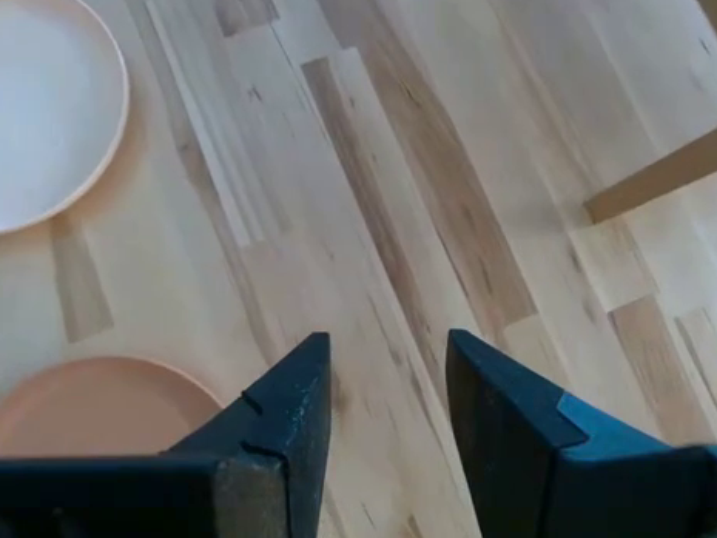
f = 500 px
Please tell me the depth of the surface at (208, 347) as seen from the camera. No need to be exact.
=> 328 mm.
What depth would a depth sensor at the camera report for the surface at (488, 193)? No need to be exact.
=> 360 mm.
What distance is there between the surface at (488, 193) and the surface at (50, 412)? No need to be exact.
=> 327 mm.
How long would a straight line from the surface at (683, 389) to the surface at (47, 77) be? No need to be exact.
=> 498 mm.
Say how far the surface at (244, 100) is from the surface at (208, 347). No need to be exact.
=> 176 mm.
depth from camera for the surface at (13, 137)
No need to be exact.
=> 339 mm.
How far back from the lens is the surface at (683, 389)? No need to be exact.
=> 348 mm.
